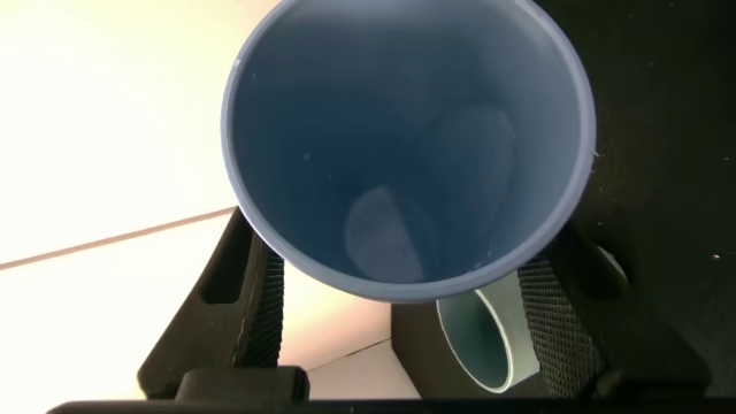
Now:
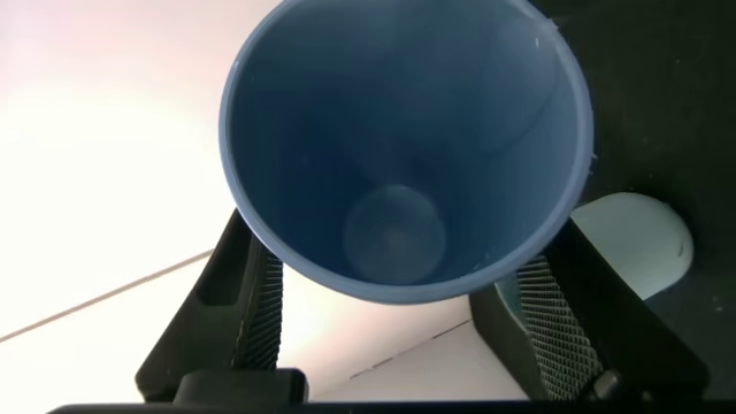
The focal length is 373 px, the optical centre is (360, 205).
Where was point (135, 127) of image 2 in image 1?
[35, 75]
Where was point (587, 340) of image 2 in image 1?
on the gripper
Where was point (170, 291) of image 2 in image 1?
[53, 280]
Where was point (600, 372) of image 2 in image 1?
on the gripper
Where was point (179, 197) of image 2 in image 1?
[84, 170]
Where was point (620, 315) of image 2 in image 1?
on the gripper
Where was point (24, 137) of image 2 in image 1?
out of view
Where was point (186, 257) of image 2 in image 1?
[81, 241]
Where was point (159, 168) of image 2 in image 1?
[61, 131]
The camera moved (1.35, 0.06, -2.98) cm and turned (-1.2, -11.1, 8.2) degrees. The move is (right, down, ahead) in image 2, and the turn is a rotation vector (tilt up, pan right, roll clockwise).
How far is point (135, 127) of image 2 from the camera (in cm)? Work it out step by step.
Same point in image 1: (35, 75)
Lens distortion: small
Without the rotation = (35, 75) rotated by (1.2, 11.1, -8.2) degrees = (130, 121)
Disparity in y = 121 − 127 = -6 px, too small to triangulate
Depth by eye ≈ 42.0 cm
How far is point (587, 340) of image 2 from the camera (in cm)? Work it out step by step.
Same point in image 1: it moves with the camera, so can't triangulate
Depth by eye ≈ 7.3 cm
